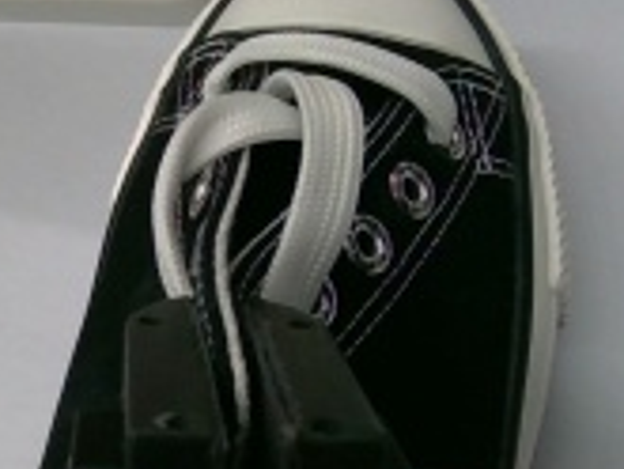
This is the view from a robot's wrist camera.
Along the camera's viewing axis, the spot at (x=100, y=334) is 13 centimeters out.
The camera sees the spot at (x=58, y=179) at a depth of 27 centimeters.
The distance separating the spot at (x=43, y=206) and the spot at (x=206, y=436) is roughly 21 centimeters.
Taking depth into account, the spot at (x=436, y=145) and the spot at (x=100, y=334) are 6 centimeters apart.
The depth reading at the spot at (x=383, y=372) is 13 centimeters.
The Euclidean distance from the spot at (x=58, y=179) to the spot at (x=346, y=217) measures 17 centimeters.
